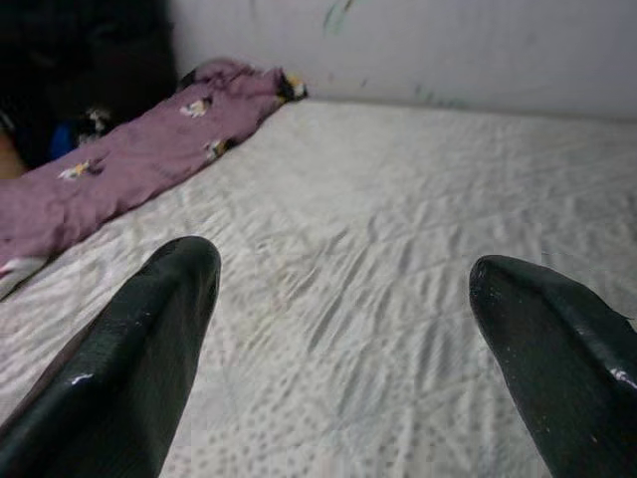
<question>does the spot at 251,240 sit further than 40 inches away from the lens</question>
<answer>no</answer>
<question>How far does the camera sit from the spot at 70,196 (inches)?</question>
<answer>Depth: 35.3 inches.</answer>
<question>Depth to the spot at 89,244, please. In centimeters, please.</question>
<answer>Roughly 78.4 centimeters.</answer>
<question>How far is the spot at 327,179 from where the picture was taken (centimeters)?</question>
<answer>The spot at 327,179 sits about 93.7 centimeters away.</answer>
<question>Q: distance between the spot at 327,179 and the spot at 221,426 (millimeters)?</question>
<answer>approx 611 millimeters</answer>
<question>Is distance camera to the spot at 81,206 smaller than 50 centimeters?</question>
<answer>no</answer>
